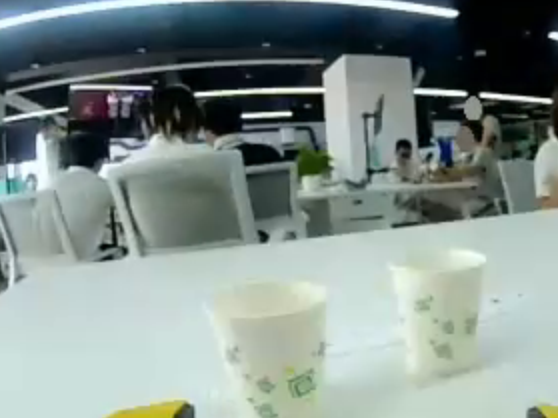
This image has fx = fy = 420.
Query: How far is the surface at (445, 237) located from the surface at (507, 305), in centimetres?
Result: 43.3 centimetres
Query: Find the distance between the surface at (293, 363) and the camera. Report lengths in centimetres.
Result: 21.6 centimetres
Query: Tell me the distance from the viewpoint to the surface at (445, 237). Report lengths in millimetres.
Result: 802 millimetres
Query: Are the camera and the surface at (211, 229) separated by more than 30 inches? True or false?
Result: true
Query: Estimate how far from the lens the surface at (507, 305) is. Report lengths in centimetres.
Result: 38.3 centimetres
